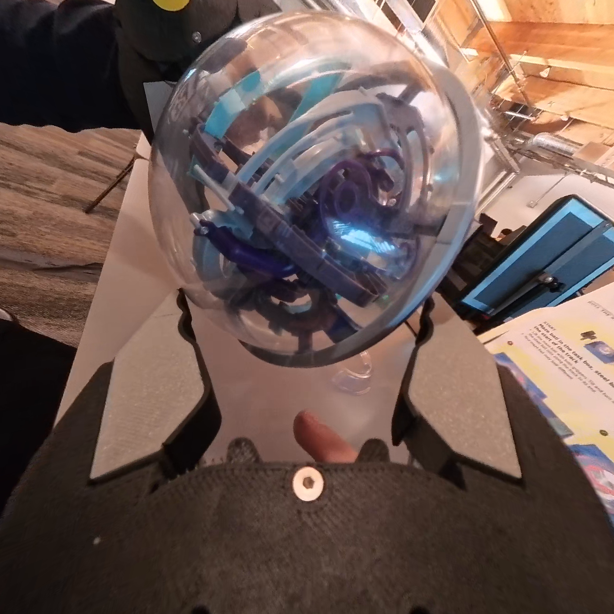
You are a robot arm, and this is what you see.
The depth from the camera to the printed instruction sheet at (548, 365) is 349 millimeters.
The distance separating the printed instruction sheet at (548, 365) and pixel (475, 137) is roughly 401 millimeters.
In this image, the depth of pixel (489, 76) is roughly 4785 millimeters.
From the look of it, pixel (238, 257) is 95 millimeters from the camera.
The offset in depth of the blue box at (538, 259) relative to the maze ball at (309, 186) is 536 millimeters.
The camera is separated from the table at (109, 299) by 267 millimeters.
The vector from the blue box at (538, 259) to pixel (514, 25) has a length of 5850 millimeters.
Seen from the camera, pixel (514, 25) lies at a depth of 3882 millimeters.
